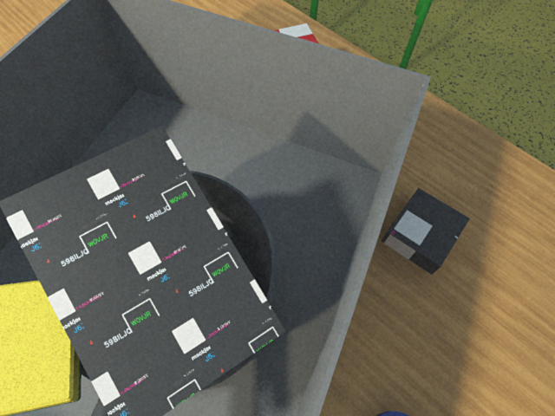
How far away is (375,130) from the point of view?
45.2 cm

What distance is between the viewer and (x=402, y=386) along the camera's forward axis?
390 mm

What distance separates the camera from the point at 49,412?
37.2 cm

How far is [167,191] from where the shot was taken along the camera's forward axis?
11.92 inches

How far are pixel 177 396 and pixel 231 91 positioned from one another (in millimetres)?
371

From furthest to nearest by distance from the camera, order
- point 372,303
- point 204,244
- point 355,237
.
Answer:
point 355,237, point 372,303, point 204,244

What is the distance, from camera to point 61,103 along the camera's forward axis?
1.501ft

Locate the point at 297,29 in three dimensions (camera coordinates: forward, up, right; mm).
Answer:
(545, 259, 28)

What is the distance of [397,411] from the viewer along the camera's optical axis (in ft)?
1.244

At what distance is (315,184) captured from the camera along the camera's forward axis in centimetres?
50.4

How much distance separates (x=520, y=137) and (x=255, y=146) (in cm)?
121.2

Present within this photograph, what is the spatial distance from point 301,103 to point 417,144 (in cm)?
19.3

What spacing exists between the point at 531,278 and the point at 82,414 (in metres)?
0.515

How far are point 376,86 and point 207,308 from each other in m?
0.283

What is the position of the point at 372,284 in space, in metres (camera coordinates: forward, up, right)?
(0.442, -0.090, 0.112)

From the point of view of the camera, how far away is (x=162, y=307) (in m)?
0.282

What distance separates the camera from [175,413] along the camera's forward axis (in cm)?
37.3

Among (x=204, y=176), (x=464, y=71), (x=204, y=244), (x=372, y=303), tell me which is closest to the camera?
(x=204, y=244)

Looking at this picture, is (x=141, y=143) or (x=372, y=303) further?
(x=372, y=303)

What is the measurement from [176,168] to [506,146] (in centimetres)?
47.9

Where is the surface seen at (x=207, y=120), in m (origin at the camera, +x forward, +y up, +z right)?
(0.556, 0.130, -0.103)

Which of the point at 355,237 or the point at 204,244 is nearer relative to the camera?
the point at 204,244
